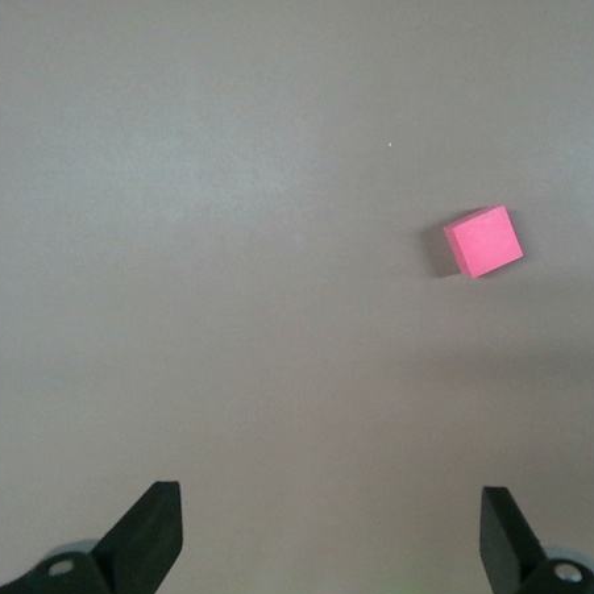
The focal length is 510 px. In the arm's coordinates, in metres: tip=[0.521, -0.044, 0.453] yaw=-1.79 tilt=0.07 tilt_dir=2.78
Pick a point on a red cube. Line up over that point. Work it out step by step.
Red cube: at (484, 243)
Where the gripper would land: (359, 315)
Gap right in the image ≈ 0.136 m
Gap up in the image ≈ 0.084 m
Image right, in the arm's axes = (cos(yaw), sin(yaw)) = (cos(-1.79), sin(-1.79)) = (-0.217, -0.976)
Image up, in the arm's axes = (-sin(yaw), cos(yaw)) = (0.976, -0.217)
Move = gap right × image right + gap up × image up = 0.136 × (-0.217, -0.976) + 0.084 × (0.976, -0.217) = (0.052, -0.151) m
Target = tip + move = (0.521, -0.044) + (0.052, -0.151) = (0.573, -0.195) m
Length of the move = √(0.052² + (-0.151)²) = 0.160 m
Lined up already (within 0.02 m)? 0.160 ≥ 0.02, so no
